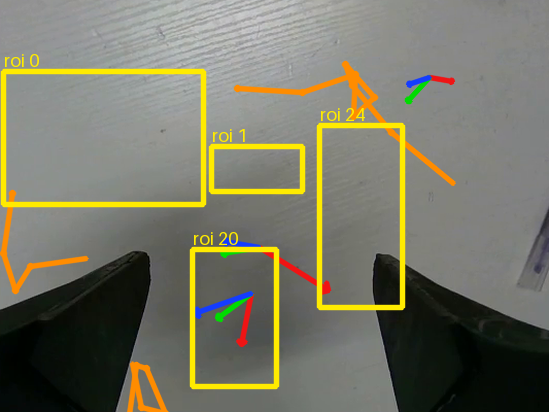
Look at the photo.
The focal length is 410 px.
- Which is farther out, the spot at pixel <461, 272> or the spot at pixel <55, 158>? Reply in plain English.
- The spot at pixel <461, 272> lies farther out.
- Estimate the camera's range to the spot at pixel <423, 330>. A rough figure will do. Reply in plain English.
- The camera is 10 cm from the spot at pixel <423, 330>.
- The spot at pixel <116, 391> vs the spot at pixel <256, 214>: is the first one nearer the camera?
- yes
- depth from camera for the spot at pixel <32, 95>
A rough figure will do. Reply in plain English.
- Close to 22 cm.
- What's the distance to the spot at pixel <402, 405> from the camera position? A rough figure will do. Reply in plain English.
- Approximately 11 cm.
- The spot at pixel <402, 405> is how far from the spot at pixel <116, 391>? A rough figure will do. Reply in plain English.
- Just about 8 cm.
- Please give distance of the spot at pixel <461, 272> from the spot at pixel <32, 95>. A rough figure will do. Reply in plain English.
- It's about 29 cm.
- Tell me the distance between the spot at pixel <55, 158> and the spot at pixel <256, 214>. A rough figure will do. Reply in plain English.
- About 12 cm.
